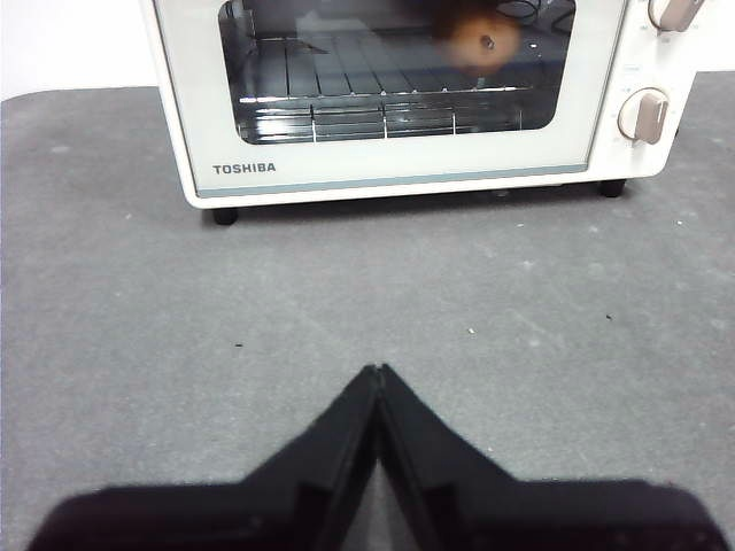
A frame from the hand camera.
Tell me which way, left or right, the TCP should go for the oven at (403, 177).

right

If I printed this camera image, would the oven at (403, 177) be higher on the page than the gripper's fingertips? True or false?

true

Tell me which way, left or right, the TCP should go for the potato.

right

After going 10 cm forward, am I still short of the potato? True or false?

true

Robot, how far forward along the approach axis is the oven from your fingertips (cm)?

roughly 28 cm

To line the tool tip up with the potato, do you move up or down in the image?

up

